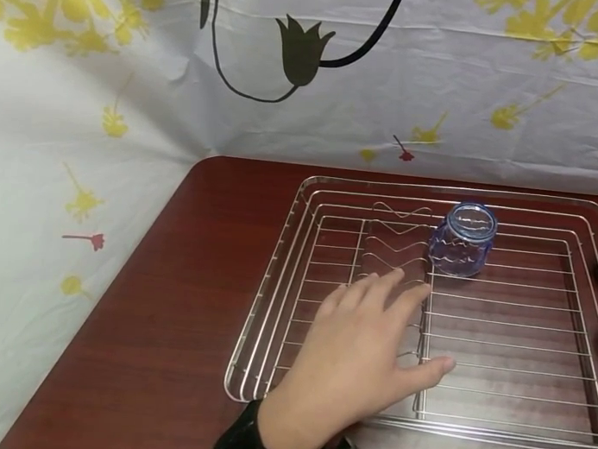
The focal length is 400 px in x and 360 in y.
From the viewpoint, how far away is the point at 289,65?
1.743ft

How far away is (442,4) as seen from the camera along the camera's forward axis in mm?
399

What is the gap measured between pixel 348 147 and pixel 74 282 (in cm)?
41.0

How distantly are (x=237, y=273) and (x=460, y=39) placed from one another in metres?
0.45

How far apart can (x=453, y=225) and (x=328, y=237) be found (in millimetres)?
213

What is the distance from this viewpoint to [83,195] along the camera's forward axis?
1.861 ft

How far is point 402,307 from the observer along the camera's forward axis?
0.35 metres

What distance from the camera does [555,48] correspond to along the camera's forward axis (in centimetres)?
39.7

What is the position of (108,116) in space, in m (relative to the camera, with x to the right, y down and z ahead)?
(-0.233, -0.153, 0.569)

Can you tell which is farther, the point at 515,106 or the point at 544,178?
the point at 544,178

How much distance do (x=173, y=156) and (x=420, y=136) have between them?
1.299 feet

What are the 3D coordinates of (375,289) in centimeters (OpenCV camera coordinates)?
(7.1, 6.7, 37.8)

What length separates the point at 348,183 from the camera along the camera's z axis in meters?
0.64

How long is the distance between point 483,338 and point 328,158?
394mm

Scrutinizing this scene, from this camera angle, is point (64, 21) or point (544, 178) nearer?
point (64, 21)

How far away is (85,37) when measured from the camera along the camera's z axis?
0.47m

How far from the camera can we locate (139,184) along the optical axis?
0.65 metres

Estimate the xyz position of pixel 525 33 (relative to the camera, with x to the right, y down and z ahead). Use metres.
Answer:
(0.250, -0.238, 0.393)

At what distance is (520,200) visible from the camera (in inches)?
19.41

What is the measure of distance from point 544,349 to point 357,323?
289mm
